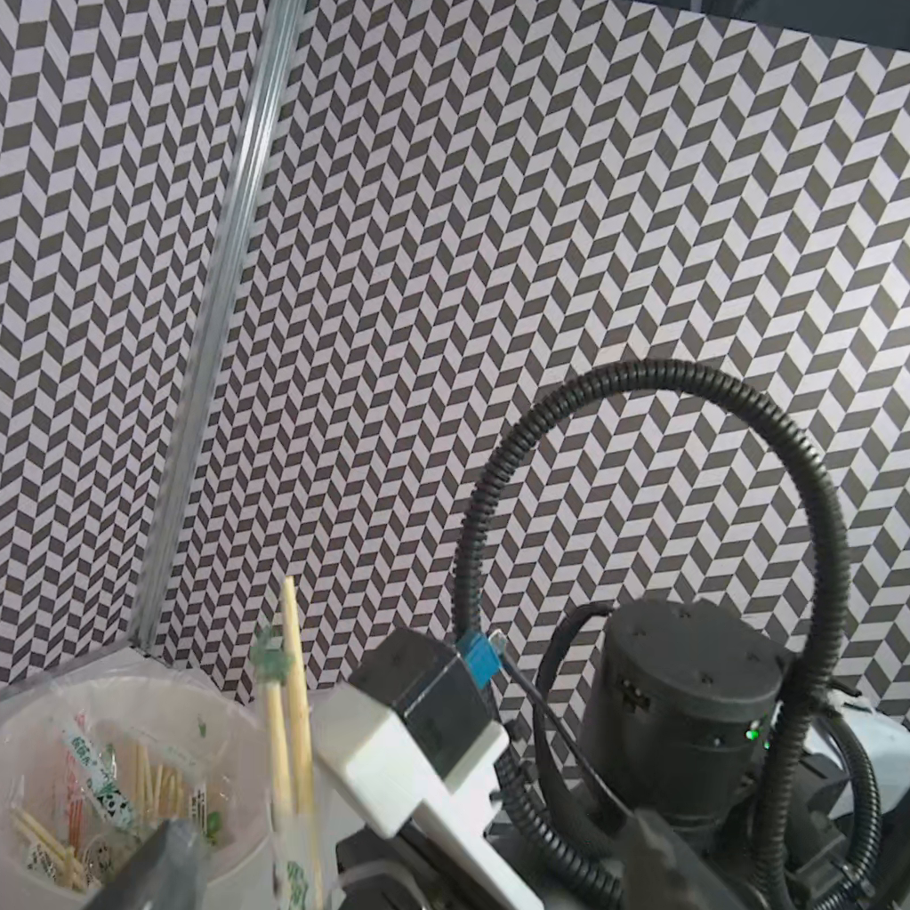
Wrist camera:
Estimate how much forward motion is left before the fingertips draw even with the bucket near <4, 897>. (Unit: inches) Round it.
5
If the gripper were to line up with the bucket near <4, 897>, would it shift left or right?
left
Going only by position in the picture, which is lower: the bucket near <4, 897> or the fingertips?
the bucket near <4, 897>
